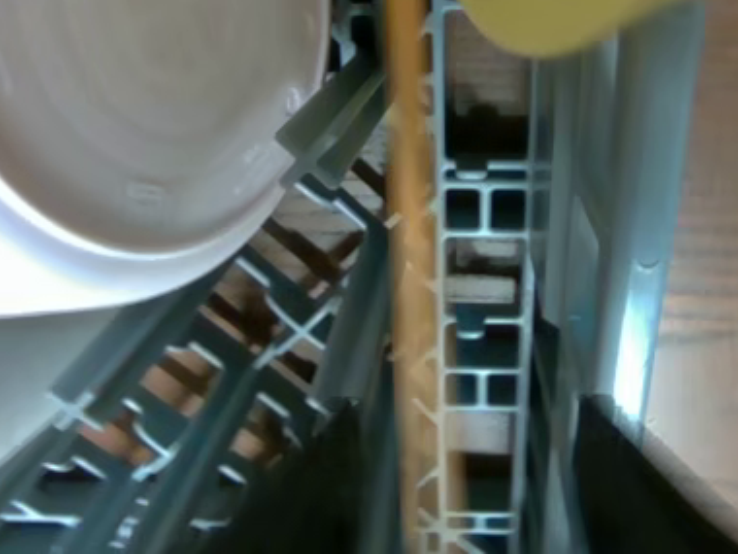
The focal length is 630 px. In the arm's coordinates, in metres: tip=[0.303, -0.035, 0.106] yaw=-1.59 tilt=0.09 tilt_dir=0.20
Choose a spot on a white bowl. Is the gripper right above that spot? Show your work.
White bowl: at (82, 0)
Spot straight below the gripper: (465, 196)
Offset right in the picture ≈ -0.048 m
Offset up in the picture ≈ 0.061 m
Picture right, in the arm's axes = (cos(yaw), sin(yaw)) = (cos(-1.59), sin(-1.59)) = (-0.019, -1.000)
Picture up, in the arm's axes = (-sin(yaw), cos(yaw)) = (1.000, -0.019)
Move = offset right · picture right + offset up · picture up = -0.048 · (-0.019, -1.000) + 0.061 · (1.000, -0.019) = (0.062, 0.047) m
Goal = tip + move = (0.303, -0.035) + (0.062, 0.047) = (0.365, 0.012) m
Length of the move = √(0.062² + 0.047²) = 0.078 m
Lined up (within 0.02 m)? 0.078 ≥ 0.02, so no
